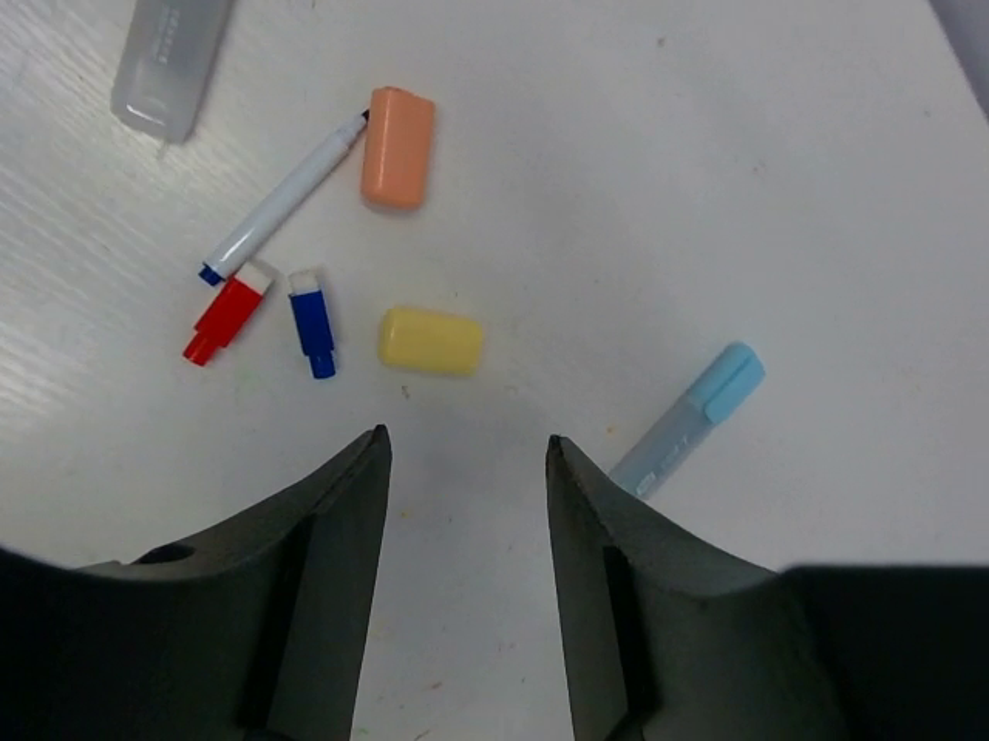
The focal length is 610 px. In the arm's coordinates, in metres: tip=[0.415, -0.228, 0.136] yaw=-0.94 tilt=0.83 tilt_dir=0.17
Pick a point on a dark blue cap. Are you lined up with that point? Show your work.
Dark blue cap: pixel (311, 323)
Where the gripper would land if lowered straight down: (361, 376)
Offset right in the picture: about -0.021 m
Offset up in the picture: about 0.023 m
Picture right, in the arm's axes = (cos(yaw), sin(yaw)) = (cos(-0.94), sin(-0.94)) = (0.590, -0.808)
Picture up, in the arm's axes = (-sin(yaw), cos(yaw)) = (0.808, 0.590)
Move = offset right * picture right + offset up * picture up = -0.021 * (0.590, -0.808) + 0.023 * (0.808, 0.590) = (0.006, 0.031) m
Goal = tip + move = (0.415, -0.228) + (0.006, 0.031) = (0.421, -0.197) m
Length of the move = sqrt(0.006^2 + 0.031^2) = 0.032 m
Lined up (within 0.02 m)? 0.032 >= 0.02, so no
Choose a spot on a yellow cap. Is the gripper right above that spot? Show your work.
Yellow cap: pixel (430, 343)
Where the gripper would land if lowered straight down: (361, 376)
Offset right in the picture: about 0.023 m
Offset up in the picture: about 0.014 m
Picture right, in the arm's axes = (cos(yaw), sin(yaw)) = (cos(-0.94), sin(-0.94)) = (0.590, -0.808)
Picture up, in the arm's axes = (-sin(yaw), cos(yaw)) = (0.808, 0.590)
Move = offset right * picture right + offset up * picture up = 0.023 * (0.590, -0.808) + 0.014 * (0.808, 0.590) = (0.025, -0.010) m
Goal = tip + move = (0.415, -0.228) + (0.025, -0.010) = (0.440, -0.238) m
Length of the move = sqrt(0.025^2 + (-0.010)^2) = 0.027 m
Lined up (within 0.02 m)? 0.027 >= 0.02, so no
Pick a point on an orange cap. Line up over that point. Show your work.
Orange cap: pixel (397, 147)
Where the gripper would land if lowered straight down: (361, 376)
Offset right in the picture: about 0.010 m
Offset up in the picture: about 0.087 m
Picture right, in the arm's axes = (cos(yaw), sin(yaw)) = (cos(-0.94), sin(-0.94)) = (0.590, -0.808)
Picture up, in the arm's axes = (-sin(yaw), cos(yaw)) = (0.808, 0.590)
Move = offset right * picture right + offset up * picture up = 0.010 * (0.590, -0.808) + 0.087 * (0.808, 0.590) = (0.076, 0.043) m
Goal = tip + move = (0.415, -0.228) + (0.076, 0.043) = (0.491, -0.185) m
Length of the move = sqrt(0.076^2 + 0.043^2) = 0.087 m
Lined up before moving (within 0.02 m)? 0.087 >= 0.02, so no
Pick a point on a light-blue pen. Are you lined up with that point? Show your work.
Light-blue pen: pixel (691, 417)
Where the gripper would land if lowered straight down: (361, 376)
Offset right in the picture: about 0.163 m
Offset up in the picture: about -0.028 m
Picture right, in the arm's axes = (cos(yaw), sin(yaw)) = (cos(-0.94), sin(-0.94)) = (0.590, -0.808)
Picture up, in the arm's axes = (-sin(yaw), cos(yaw)) = (0.808, 0.590)
Move = offset right * picture right + offset up * picture up = 0.163 * (0.590, -0.808) + (-0.028) * (0.808, 0.590) = (0.074, -0.148) m
Goal = tip + move = (0.415, -0.228) + (0.074, -0.148) = (0.489, -0.376) m
Length of the move = sqrt(0.074^2 + (-0.148)^2) = 0.165 m
Lined up (within 0.02 m)? 0.165 >= 0.02, so no
